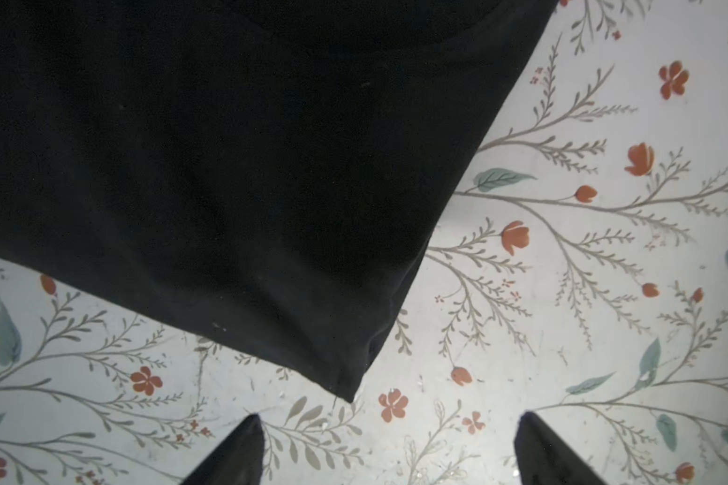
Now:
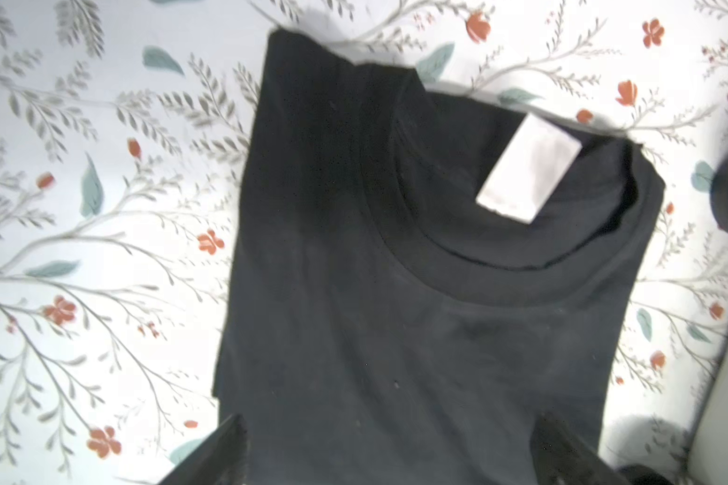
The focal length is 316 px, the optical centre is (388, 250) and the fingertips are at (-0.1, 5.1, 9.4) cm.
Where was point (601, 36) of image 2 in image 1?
[604, 91]
